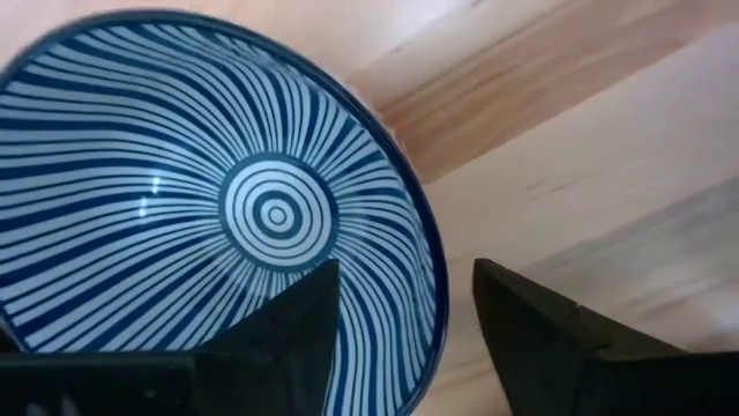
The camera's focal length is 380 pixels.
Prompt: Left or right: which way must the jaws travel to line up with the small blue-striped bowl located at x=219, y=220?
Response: left

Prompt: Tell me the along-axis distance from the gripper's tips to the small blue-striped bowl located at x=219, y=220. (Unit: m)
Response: 0.042 m

